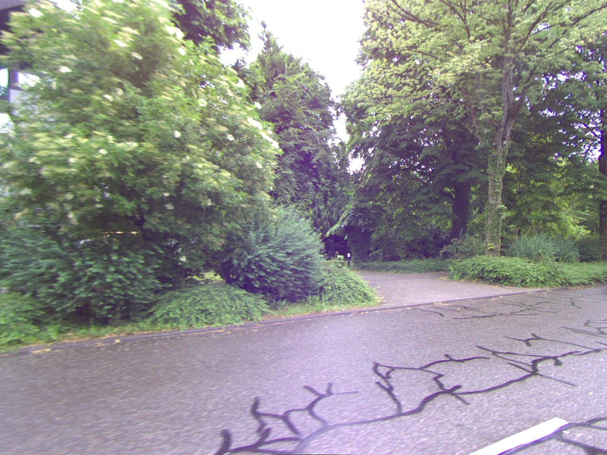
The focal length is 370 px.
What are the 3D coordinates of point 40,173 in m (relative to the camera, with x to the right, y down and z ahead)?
(-3.38, -0.66, 4.91)

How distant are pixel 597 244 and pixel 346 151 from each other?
12.9 meters

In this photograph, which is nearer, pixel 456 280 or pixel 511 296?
pixel 511 296

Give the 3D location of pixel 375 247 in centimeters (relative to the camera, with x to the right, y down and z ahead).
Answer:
(494, 129, 2532)

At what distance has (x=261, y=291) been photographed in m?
7.92

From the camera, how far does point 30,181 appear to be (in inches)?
233

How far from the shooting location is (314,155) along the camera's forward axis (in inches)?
468

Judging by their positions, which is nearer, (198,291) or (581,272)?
(198,291)

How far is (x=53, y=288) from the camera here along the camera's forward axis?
572 cm

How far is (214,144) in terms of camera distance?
7.61 metres

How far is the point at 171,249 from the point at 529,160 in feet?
49.4

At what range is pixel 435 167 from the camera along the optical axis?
16.9 meters

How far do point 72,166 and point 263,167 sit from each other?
322cm

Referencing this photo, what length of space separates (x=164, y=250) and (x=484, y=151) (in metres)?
11.0

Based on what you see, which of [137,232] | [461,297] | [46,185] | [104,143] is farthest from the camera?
[461,297]

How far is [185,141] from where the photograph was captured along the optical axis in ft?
20.8

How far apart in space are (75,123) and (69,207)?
1.19m

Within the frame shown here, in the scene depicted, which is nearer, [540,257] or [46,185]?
[46,185]

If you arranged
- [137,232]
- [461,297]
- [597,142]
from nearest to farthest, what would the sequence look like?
[137,232] → [461,297] → [597,142]

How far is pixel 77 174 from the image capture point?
5118mm

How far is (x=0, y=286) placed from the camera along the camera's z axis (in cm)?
584

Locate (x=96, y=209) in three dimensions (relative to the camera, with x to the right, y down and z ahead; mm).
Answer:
(-3261, -272, 5997)

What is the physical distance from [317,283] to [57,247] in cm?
513
